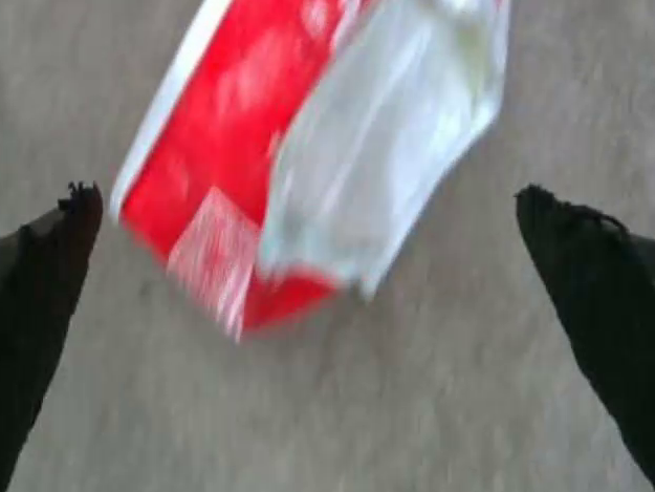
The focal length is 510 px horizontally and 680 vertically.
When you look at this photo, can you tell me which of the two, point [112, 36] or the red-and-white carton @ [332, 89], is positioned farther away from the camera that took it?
point [112, 36]
